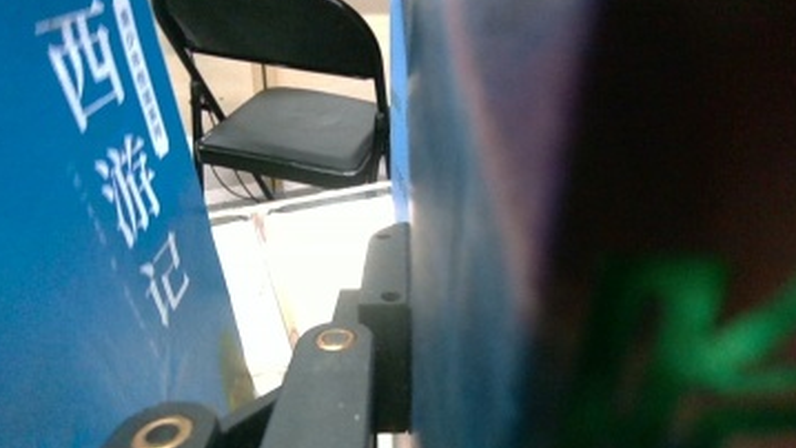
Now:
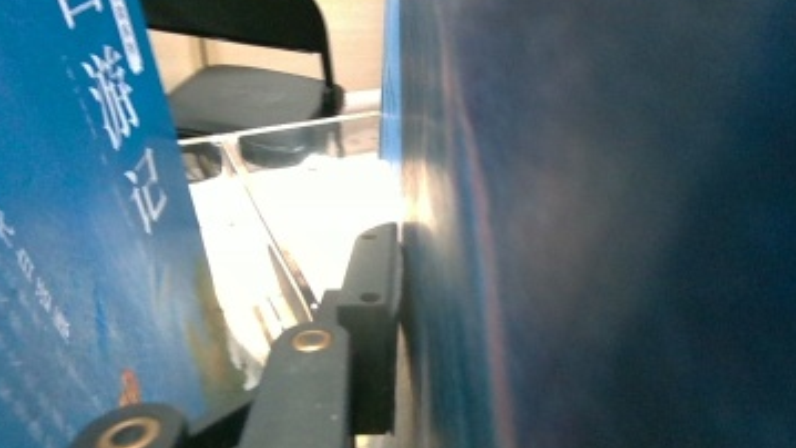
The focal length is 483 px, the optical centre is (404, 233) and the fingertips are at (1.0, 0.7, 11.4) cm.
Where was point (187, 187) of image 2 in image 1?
[216, 257]
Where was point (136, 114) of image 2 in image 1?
[158, 200]
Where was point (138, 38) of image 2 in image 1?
[166, 119]
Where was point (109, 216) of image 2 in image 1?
[114, 328]
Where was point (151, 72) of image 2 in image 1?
[181, 149]
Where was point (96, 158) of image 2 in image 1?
[104, 265]
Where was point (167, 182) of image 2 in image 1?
[192, 262]
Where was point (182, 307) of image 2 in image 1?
[201, 391]
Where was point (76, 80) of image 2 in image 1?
[84, 187]
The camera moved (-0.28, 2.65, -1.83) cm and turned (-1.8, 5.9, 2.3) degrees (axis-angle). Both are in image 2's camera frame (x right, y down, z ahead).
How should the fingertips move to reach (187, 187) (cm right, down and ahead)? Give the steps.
Match in image 1: (216, 257)
Lens distortion: small
Corrected for the turn = (216, 257) rotated by (1.8, -5.9, -2.3) degrees = (157, 251)
Disparity in y = 251 - 187 = 64 px
Pixels from centre = 251 - 233 = 18 px
Depth = (focal length * move down - pixels from centre * move ahead) / disparity = (483 * 2.65 - 18 * (-1.83)) / 64 = (1279.95 - (-32.94)) / 64 = 1312.89 / 64 = 20.5 cm
Right of the camera = (x - centre x) * depth / focal length = (187 - 404) * 20.5 / 483 = -9.2 cm
Down from the camera = (y - centre y) * depth / focal length = (187 - 233) * 20.5 / 483 = -2.0 cm
From the fingertips = (right, down, depth) - fingertips = (-9.2, -2.0, 20.5) - (1.0, 0.7, 11.4) = (-10.2, -2.7, 9.1) cm
Between the fingers? no
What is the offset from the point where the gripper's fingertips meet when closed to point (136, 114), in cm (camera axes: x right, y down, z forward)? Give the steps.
Match in image 1: (158, 200)
Lens distortion: small
Corrected for the turn = (158, 200) rotated by (1.8, -5.9, -2.3) degrees = (89, 194)
Disparity in y = 194 - 114 = 80 px
Pixels from centre = 194 - 233 = -39 px
Depth = (focal length * move down - pixels from centre * move ahead) / disparity = (483 * 2.65 - (-39) * (-1.83)) / 80 = (1279.95 - 71.37) / 80 = 1208.58 / 80 = 15.1 cm
Right of the camera = (x - centre x) * depth / focal length = (136 - 404) * 15.1 / 483 = -8.4 cm
Down from the camera = (y - centre y) * depth / focal length = (114 - 233) * 15.1 / 483 = -3.7 cm
From the fingertips = (right, down, depth) - fingertips = (-8.4, -3.7, 15.1) - (1.0, 0.7, 11.4) = (-9.4, -4.4, 3.7) cm
Between the fingers? no
